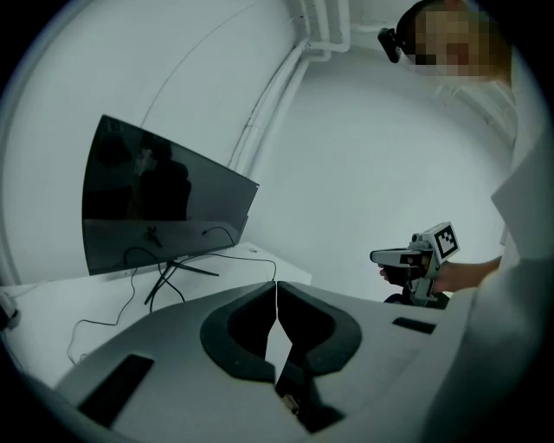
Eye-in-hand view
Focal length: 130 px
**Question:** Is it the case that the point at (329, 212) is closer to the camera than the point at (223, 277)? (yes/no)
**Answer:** No

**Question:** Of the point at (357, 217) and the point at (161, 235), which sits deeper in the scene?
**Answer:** The point at (357, 217)

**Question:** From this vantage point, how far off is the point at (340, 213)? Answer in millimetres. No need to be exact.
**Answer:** 943 mm

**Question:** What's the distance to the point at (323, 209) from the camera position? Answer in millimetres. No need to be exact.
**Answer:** 977 mm

